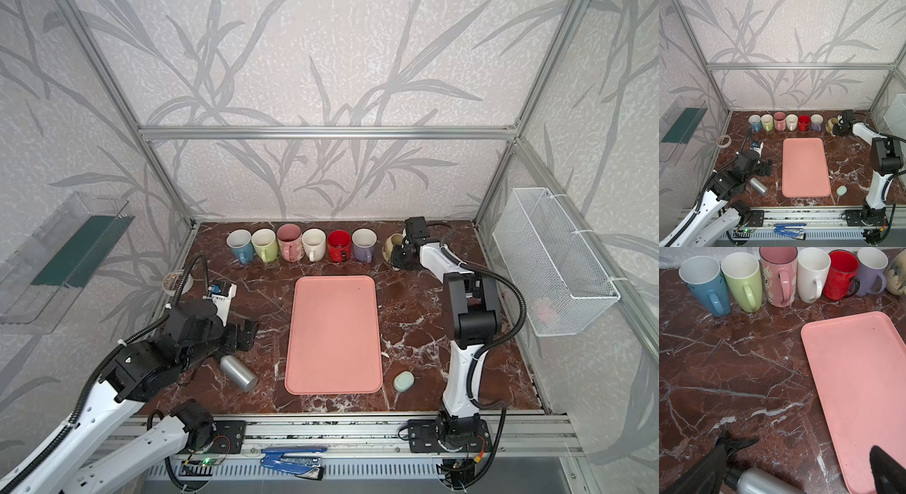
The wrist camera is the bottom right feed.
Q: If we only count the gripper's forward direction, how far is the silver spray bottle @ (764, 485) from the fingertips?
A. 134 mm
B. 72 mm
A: B.
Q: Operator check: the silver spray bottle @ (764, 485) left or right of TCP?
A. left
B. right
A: A.
